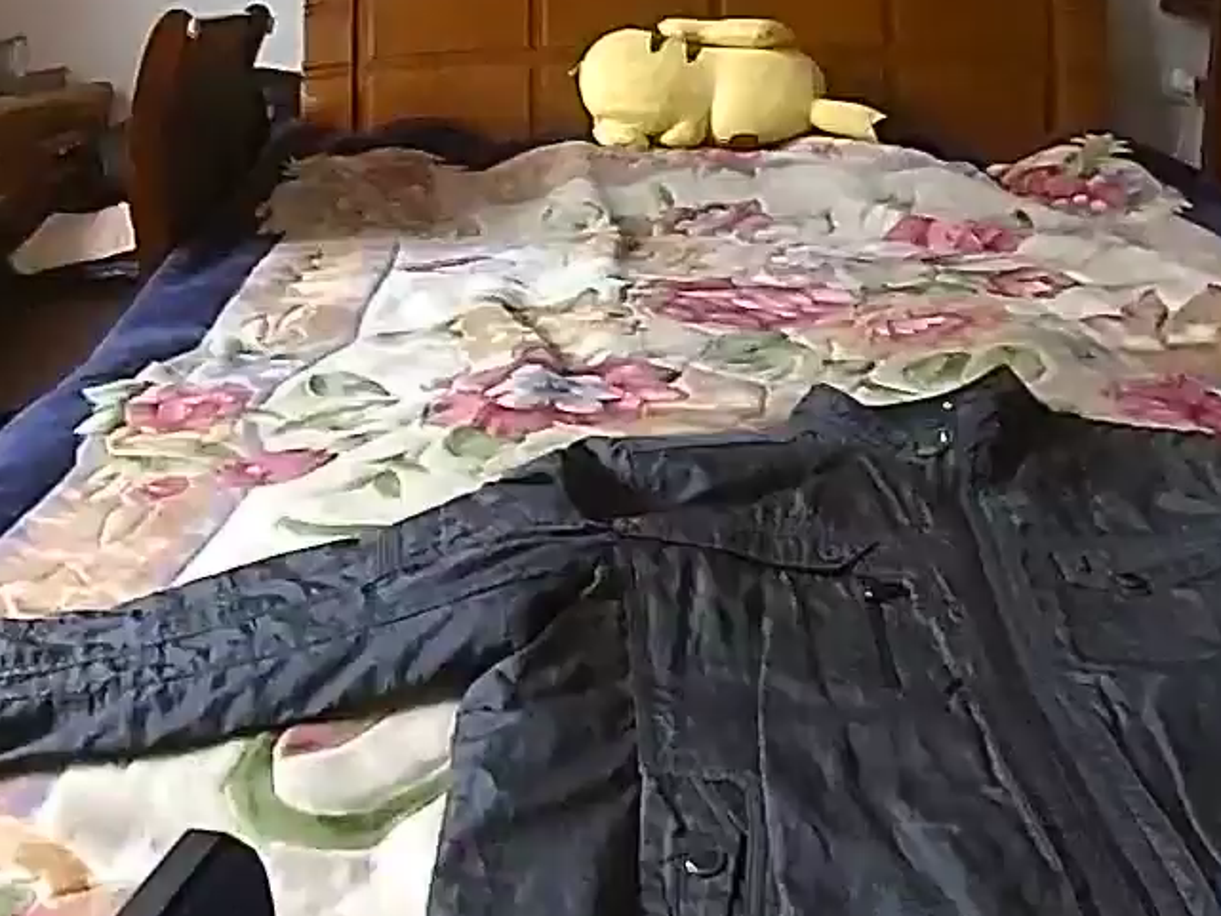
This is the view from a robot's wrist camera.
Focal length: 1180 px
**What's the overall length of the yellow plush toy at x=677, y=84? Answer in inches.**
14.6

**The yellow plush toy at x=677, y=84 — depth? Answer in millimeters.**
1682

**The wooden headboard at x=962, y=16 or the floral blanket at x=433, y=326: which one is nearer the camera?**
floral blanket

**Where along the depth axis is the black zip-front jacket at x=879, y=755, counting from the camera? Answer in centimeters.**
47.8

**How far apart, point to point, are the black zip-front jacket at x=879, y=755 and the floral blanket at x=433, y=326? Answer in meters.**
0.774

